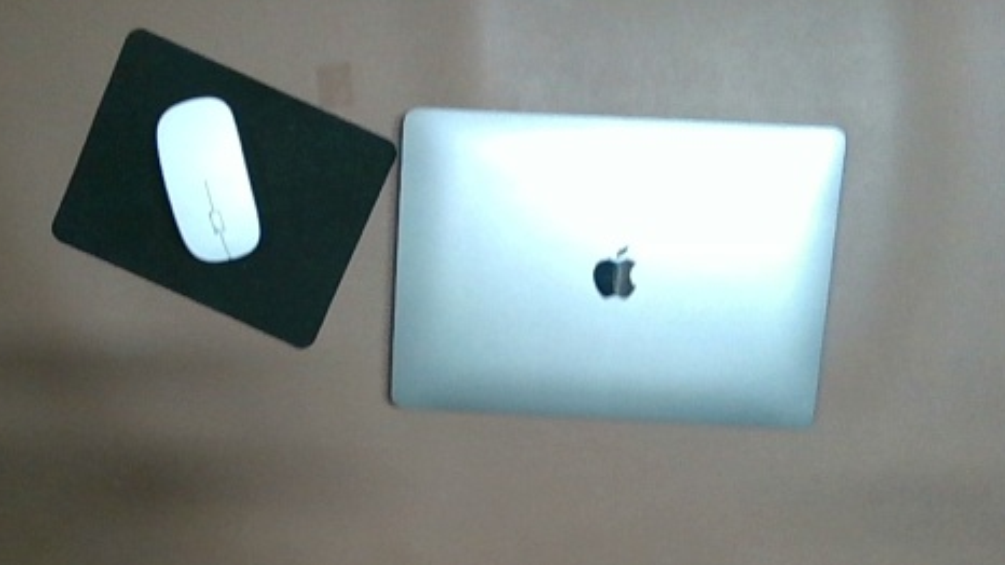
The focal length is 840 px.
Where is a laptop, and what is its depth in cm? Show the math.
Pixel: (598, 266)
Edge pixels: (397, 257), (830, 278)
Apparent span = sqrt((830 - 397)^2 + (278 - 257)^2) = 434 px
Physical span: about 30.3 cm
Distance = focal length * physical span / apparent span = 840 * 30.3 / 434 = 58.6 cm
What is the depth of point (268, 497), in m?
0.623
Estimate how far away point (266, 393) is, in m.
0.613
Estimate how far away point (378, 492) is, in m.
0.619
